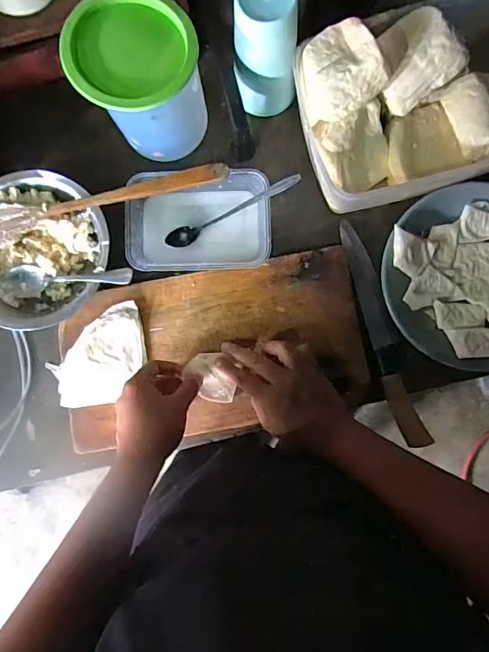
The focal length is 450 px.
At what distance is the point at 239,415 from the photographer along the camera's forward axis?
1.760ft

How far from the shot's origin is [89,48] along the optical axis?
1.420 feet

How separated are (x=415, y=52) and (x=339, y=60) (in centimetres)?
8.1

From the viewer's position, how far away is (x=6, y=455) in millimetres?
556

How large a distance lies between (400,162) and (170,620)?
1.608 ft

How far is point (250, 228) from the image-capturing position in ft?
1.86

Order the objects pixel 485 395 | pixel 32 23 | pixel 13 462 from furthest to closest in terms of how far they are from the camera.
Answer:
pixel 485 395 > pixel 13 462 > pixel 32 23

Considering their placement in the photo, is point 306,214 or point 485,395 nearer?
point 306,214

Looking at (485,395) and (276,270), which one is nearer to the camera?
(276,270)

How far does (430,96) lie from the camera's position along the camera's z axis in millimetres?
517

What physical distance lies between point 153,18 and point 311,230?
28.3cm

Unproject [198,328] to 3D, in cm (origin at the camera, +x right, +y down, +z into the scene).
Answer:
(-5.6, 0.3, 54.6)

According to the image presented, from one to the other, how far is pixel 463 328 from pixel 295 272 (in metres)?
0.21

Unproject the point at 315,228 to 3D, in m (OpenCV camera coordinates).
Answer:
(0.090, -0.125, 0.572)

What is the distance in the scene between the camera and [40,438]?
1.833 feet

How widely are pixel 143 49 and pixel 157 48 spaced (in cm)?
1.4

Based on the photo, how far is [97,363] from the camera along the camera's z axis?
542mm

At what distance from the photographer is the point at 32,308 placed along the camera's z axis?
560mm

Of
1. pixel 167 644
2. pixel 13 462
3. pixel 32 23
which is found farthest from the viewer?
pixel 13 462

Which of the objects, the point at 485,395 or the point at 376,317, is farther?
the point at 485,395

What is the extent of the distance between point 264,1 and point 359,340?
0.36 metres

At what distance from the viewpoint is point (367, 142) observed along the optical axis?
50.8 centimetres

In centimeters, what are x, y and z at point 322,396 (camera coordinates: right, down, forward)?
(8.4, 7.6, 48.5)
